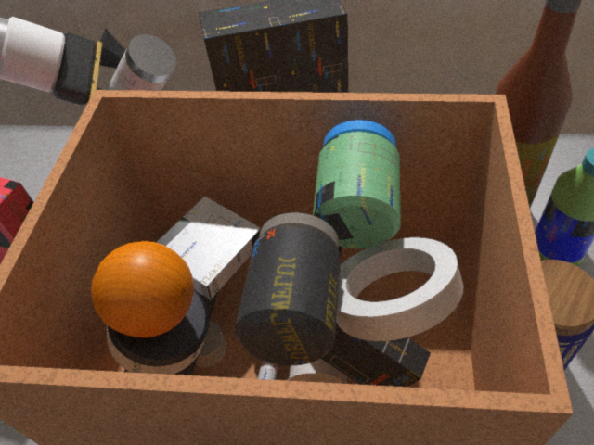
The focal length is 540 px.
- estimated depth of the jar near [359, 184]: 44.3 cm.
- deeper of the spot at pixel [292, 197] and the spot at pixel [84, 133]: The spot at pixel [292, 197].
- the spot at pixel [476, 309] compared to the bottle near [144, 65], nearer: The spot at pixel [476, 309].
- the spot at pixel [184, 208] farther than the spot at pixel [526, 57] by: 15.3 cm.
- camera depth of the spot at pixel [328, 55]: 62.6 cm.
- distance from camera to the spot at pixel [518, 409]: 31.6 cm.
